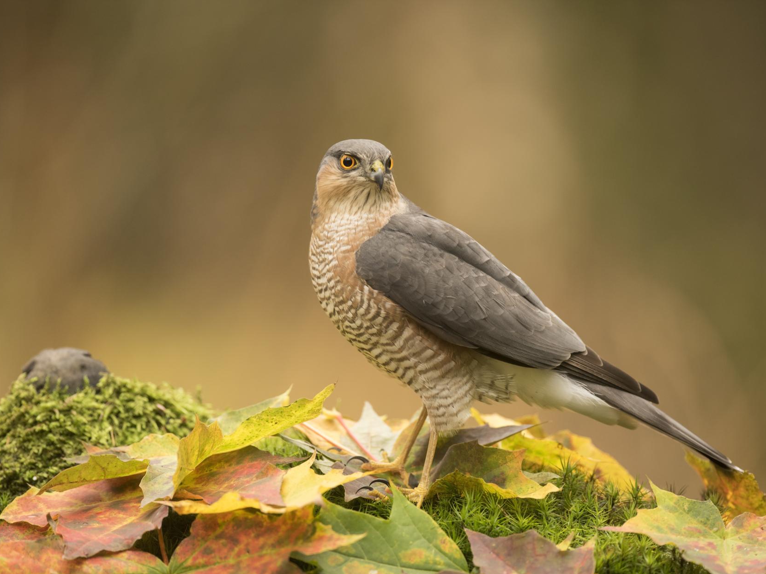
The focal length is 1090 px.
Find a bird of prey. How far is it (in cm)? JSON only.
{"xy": [449, 313], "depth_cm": 70.3}
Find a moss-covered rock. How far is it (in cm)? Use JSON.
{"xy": [72, 424], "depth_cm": 75.4}
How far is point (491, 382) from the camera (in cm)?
73.9
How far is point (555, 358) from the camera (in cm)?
71.8
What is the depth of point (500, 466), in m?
0.64
